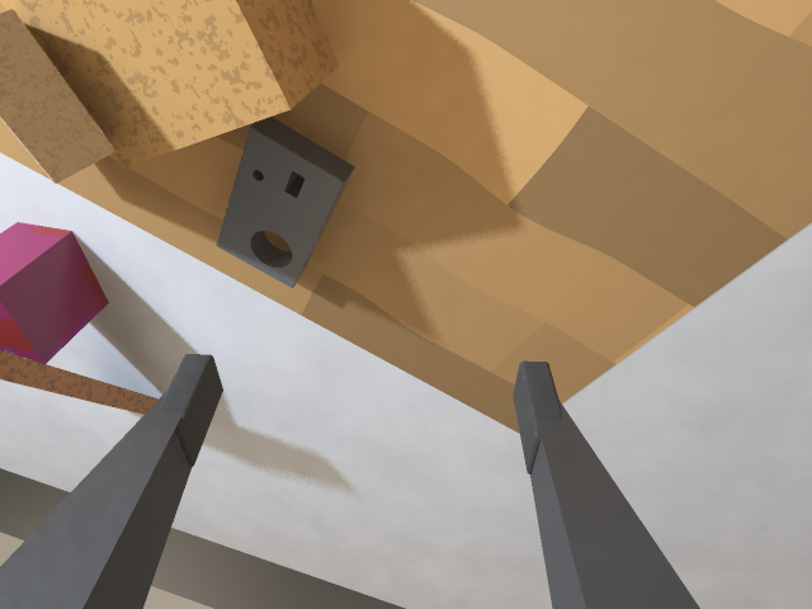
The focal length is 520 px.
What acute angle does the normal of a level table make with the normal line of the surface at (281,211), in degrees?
0
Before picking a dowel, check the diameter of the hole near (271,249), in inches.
1
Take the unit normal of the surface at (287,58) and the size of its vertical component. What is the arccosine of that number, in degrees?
90
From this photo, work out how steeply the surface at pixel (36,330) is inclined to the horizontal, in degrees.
90
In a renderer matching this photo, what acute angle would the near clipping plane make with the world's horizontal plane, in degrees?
44
